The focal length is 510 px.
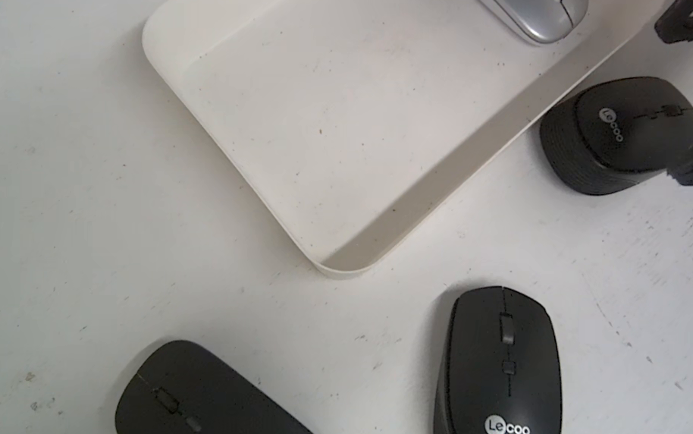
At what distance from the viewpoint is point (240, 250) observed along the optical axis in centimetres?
28.9

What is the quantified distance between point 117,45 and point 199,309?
174 mm

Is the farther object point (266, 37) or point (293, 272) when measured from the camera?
point (266, 37)

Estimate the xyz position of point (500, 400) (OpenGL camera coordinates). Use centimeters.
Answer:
(7.3, -8.1, -23.6)

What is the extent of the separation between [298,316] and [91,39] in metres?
0.218

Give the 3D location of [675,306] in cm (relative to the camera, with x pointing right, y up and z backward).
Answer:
(18.6, -4.8, -28.4)

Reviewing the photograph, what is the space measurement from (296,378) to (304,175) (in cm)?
10.9

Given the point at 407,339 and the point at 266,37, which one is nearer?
the point at 407,339

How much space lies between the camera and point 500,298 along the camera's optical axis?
10.45 inches

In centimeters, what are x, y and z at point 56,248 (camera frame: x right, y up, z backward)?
(-16.3, -1.7, -28.8)

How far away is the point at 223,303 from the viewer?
27.9 cm

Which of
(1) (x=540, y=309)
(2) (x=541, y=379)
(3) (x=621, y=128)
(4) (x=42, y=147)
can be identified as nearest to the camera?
(2) (x=541, y=379)

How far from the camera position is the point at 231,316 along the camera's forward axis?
27.6 cm

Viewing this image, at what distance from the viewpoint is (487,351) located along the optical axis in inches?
9.78

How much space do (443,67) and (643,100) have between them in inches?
4.67

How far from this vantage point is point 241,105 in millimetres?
319

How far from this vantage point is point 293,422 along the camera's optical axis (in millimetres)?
245

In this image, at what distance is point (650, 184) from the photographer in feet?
1.015

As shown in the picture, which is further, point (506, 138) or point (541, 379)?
point (506, 138)

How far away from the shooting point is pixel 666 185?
31.0 cm

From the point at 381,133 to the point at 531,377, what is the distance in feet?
0.510

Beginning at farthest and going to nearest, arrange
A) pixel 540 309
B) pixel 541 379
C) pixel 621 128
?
pixel 621 128
pixel 540 309
pixel 541 379

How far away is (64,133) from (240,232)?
12.5cm
